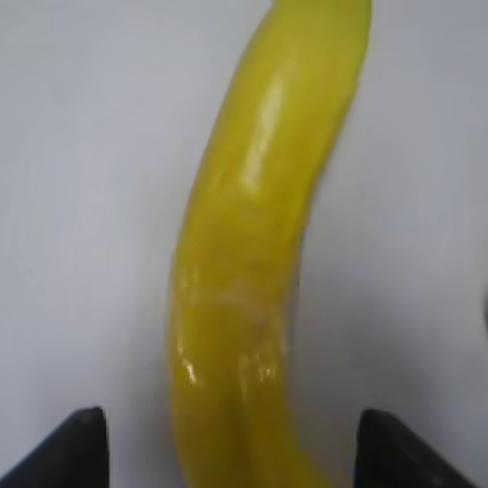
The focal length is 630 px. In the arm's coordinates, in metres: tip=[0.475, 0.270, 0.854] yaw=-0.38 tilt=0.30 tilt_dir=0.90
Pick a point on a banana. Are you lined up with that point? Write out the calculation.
Banana: at (250, 320)
Spot straight below the gripper: (213, 397)
Gap right in the image ≈ 0.010 m
Gap up in the image ≈ 0.019 m
Image right, in the arm's axes = (cos(yaw), sin(yaw)) = (cos(-0.38), sin(-0.38)) = (0.929, -0.371)
Image up, in the arm's axes = (-sin(yaw), cos(yaw)) = (0.371, 0.929)
Move = gap right × image right + gap up × image up = 0.010 × (0.929, -0.371) + 0.019 × (0.371, 0.929) = (0.016, 0.014) m
New position = tip + move = (0.475, 0.270) + (0.016, 0.014) = (0.491, 0.284) m
Distance to move = √(0.016² + 0.014²) = 0.021 m
Lined up (within 0.02 m)? 0.021 ≥ 0.02, so no
